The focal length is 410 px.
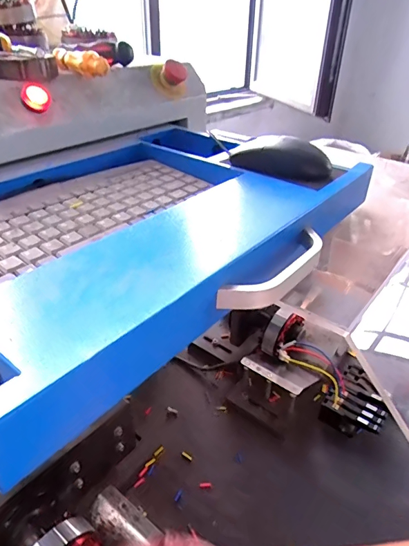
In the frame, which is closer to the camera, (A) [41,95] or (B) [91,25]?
(A) [41,95]

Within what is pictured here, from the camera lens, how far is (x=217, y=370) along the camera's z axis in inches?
27.22

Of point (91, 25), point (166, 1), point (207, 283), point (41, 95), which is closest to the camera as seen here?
point (207, 283)

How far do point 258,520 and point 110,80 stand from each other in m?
0.594

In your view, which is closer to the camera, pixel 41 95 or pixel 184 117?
pixel 41 95

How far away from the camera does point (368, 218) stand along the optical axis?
152.8 cm

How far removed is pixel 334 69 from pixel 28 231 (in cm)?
138.2

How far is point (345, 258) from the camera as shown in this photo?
1643 mm

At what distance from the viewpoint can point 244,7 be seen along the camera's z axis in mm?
1735

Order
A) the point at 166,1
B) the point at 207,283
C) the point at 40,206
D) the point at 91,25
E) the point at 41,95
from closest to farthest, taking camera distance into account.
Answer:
the point at 207,283
the point at 40,206
the point at 41,95
the point at 91,25
the point at 166,1

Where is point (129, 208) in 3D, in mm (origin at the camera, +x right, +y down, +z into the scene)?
(-76, -65, 411)

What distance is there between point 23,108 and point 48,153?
5.1 centimetres

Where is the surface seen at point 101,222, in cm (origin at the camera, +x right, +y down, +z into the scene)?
(-9.7, -4.7, 38.3)

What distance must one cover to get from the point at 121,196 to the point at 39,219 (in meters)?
0.088

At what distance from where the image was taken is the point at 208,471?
54.2 centimetres

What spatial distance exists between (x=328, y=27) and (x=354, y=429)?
4.282 feet

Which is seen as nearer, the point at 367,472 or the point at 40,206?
the point at 40,206

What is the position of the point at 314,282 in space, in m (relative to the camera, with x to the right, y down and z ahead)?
(0.234, 0.020, 0.869)

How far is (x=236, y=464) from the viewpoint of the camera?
54.5 cm

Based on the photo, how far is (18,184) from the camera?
423 millimetres

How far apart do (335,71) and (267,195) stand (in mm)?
1202

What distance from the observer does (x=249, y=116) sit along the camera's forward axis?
170.7 cm

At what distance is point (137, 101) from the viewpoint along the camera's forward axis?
57.0 cm
